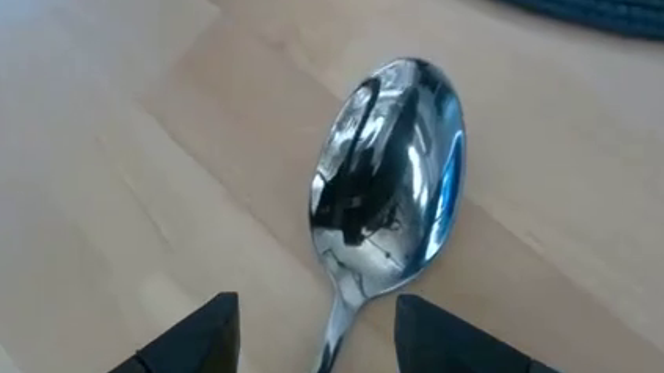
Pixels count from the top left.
Prompt: From fingertips to the spoon, what's the distance?
Response: 4.3cm

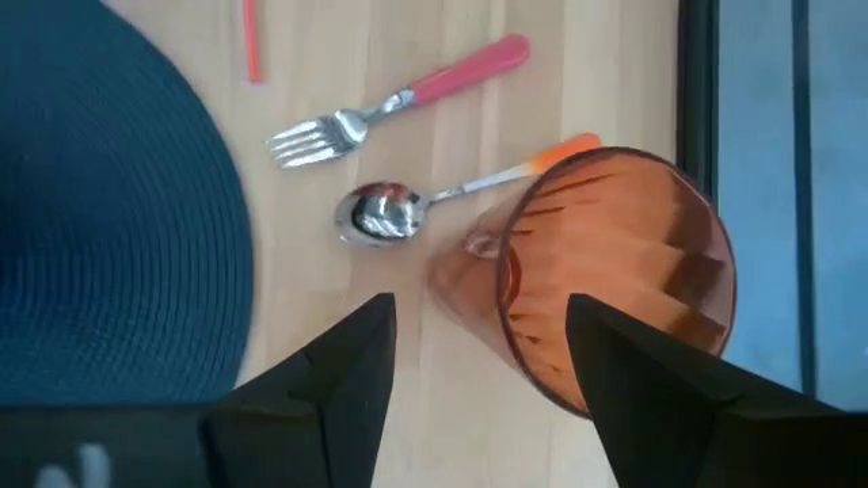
Prompt: From fingertips to the red stick, what's the distance?
Response: 20.8cm

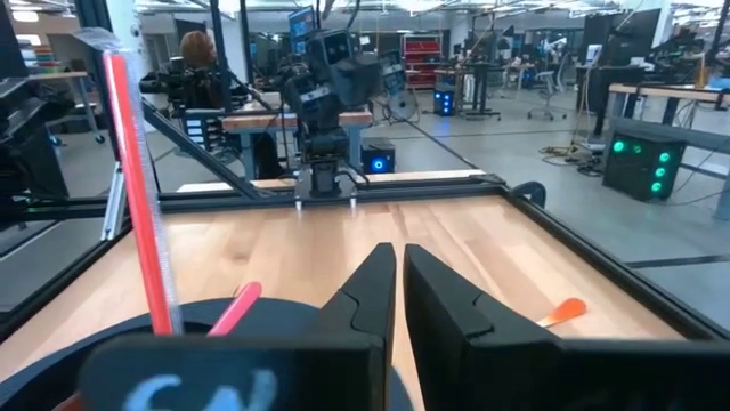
Prompt: From fingertips to the orange utensil at pixel (572, 308), what's the distance?
Response: 41.0cm

